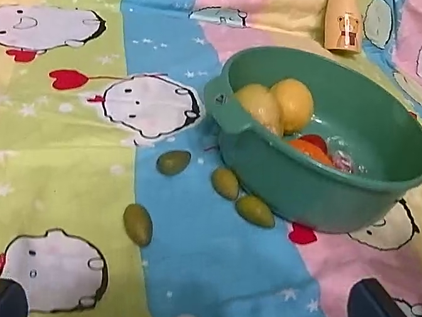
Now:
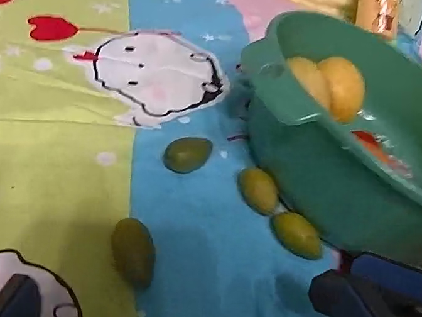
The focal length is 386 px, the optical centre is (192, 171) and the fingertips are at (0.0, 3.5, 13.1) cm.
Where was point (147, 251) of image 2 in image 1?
[147, 223]
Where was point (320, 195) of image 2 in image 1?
[271, 184]
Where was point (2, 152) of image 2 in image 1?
[45, 169]
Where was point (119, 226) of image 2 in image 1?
[127, 209]
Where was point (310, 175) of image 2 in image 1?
[263, 170]
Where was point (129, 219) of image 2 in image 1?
[134, 204]
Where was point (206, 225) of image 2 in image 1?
[188, 207]
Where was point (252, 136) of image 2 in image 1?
[221, 146]
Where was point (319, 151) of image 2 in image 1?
[267, 154]
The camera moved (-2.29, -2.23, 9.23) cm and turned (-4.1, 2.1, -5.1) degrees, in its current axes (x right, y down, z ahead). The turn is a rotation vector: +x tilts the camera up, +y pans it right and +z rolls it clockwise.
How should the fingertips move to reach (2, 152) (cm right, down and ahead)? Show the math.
Same point in image 1: (45, 169)
Lens distortion: too large to triangulate
Depth by eye ≈ 18.2 cm
Right of the camera ≈ -9.8 cm
Down from the camera ≈ -1.0 cm
Offset = (right, down, depth) - fingertips = (-9.8, -1.0, 18.2) - (0.0, 3.5, 13.1) = (-9.8, -4.5, 5.1) cm
Would the fingertips close on that exact spot? no
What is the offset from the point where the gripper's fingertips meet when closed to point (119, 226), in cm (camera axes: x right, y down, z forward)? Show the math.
Same point in image 1: (127, 209)
Lens distortion: small
With the camera's turn undone = (127, 209) rotated by (4.1, -2.1, 5.1) degrees = (111, 175)
Disparity in y = 175 - 226 = -51 px
Pixels from centre = 175 - 171 = 4 px
Depth = (focal length · move down - pixels from centre · move ahead) / disparity = (386 · (-2.23) - 4 · 9.23) / (-51) = (-860.78 - 36.92) / (-51) = -897.7 / (-51) = 17.6 cm
Right of the camera = (x - centre x) · depth / focal length = (119 - 192) · 17.6 / 386 = -3.3 cm
Down from the camera = (y - centre y) · depth / focal length = (226 - 171) · 17.6 / 386 = 2.5 cm
Offset = (right, down, depth) - fingertips = (-3.3, 2.5, 17.6) - (0.0, 3.5, 13.1) = (-3.3, -1.0, 4.5) cm
Would the fingertips close on that exact spot? no
